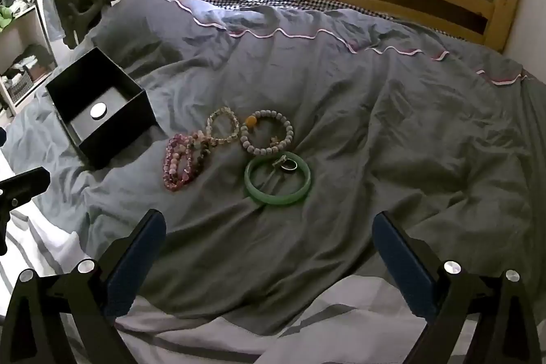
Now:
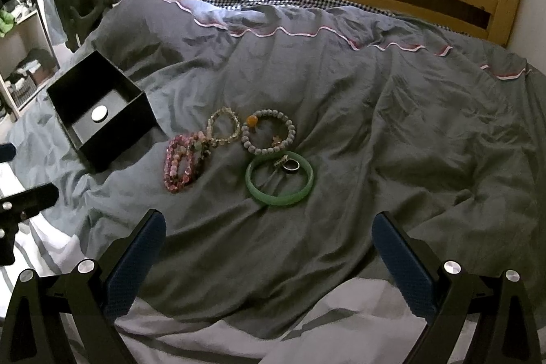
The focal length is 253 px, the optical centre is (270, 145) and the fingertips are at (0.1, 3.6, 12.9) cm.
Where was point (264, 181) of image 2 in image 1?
[263, 181]
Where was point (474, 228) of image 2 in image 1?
[467, 230]
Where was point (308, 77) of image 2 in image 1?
[306, 79]
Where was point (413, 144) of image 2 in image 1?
[409, 147]
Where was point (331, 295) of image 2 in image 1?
[328, 292]
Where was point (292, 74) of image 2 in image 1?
[291, 76]
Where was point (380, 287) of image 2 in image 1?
[376, 284]
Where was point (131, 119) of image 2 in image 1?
[130, 117]
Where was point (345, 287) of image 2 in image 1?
[342, 284]
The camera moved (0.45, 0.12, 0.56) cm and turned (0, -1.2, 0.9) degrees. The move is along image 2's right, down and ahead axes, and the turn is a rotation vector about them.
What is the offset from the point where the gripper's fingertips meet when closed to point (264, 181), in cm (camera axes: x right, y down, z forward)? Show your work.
In image 1: (263, 181)
Lens distortion: small
With the camera's turn undone = (263, 181) rotated by (0, 1.2, -0.9) degrees = (269, 181)
Disparity in x = 269 - 264 = 5 px, too small to triangulate
Depth ≈ 27.2 cm
Right of the camera = (x - centre x) * depth / focal length = (264 - 270) * 27.2 / 253 = -0.6 cm
Down from the camera = (y - centre y) * depth / focal length = (181 - 145) * 27.2 / 253 = 3.9 cm
Offset = (right, down, depth) - fingertips = (-0.6, 3.9, 27.2) - (0.1, 3.6, 12.9) = (-0.7, 0.3, 14.3) cm
If I closed now, would that point be between the fingertips? no
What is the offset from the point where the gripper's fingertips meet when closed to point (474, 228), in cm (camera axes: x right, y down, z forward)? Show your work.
In image 1: (467, 230)
Lens distortion: too large to triangulate
Depth ≈ 15.6 cm
Right of the camera ≈ 17.6 cm
Down from the camera ≈ 7.3 cm
Offset = (right, down, depth) - fingertips = (17.6, 7.3, 15.6) - (0.1, 3.6, 12.9) = (17.5, 3.7, 2.7) cm
If I closed now, would that point be between the fingertips? no
